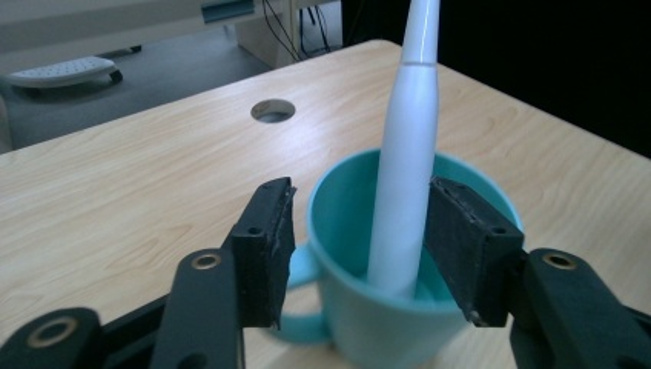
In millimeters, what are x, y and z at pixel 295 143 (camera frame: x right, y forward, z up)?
(-30, 329, 40)

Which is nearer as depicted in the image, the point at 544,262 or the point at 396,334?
the point at 544,262

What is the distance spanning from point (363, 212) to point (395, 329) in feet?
0.23

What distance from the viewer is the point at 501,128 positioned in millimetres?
353

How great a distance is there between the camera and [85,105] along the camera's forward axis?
1391 mm

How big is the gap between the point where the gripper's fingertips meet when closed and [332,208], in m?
0.06

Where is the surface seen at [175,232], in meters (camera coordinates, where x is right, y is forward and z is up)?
(-0.113, 0.250, -0.036)

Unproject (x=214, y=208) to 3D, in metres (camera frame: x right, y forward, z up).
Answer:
(-0.090, 0.268, -0.019)

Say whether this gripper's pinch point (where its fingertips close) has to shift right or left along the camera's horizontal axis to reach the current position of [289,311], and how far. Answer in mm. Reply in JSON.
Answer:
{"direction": "left", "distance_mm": 33}

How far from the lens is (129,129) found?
341mm

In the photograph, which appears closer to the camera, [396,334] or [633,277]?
[396,334]

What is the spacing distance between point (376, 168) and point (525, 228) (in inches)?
6.23

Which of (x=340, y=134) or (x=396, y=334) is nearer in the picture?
(x=396, y=334)

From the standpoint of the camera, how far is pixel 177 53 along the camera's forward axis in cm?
175.4

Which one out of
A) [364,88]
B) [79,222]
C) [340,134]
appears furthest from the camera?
[364,88]

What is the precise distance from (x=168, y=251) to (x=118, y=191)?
0.280ft

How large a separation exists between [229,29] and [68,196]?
1977 millimetres

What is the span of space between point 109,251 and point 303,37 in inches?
62.66

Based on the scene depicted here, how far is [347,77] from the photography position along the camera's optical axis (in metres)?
0.43

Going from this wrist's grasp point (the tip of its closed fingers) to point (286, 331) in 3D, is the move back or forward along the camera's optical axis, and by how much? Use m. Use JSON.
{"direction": "forward", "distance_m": 0.057}

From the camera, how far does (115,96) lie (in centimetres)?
144.5

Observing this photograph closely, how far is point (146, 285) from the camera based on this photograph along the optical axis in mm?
219

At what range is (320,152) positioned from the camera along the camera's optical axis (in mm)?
320

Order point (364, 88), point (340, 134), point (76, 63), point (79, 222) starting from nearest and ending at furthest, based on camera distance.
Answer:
point (79, 222)
point (340, 134)
point (364, 88)
point (76, 63)

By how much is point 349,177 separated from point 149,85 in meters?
1.63

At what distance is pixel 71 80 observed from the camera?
139.1cm

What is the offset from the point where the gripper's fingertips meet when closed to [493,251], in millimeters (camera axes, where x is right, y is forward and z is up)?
(26, -41, -12)
